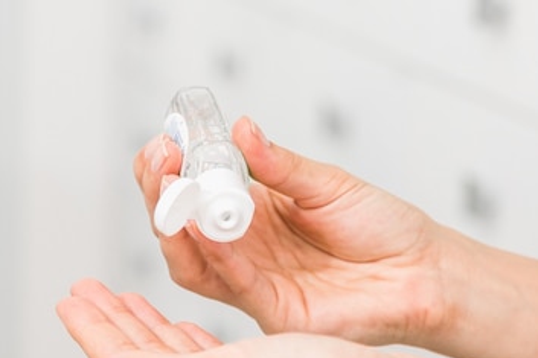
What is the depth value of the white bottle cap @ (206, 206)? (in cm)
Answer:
95.8 cm.
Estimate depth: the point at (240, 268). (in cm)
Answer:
101.4 cm.
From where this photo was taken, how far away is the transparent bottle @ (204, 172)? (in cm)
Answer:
97.0 cm.
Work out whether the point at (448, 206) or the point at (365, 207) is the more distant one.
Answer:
The point at (448, 206).
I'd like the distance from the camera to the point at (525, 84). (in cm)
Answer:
133.3 cm.
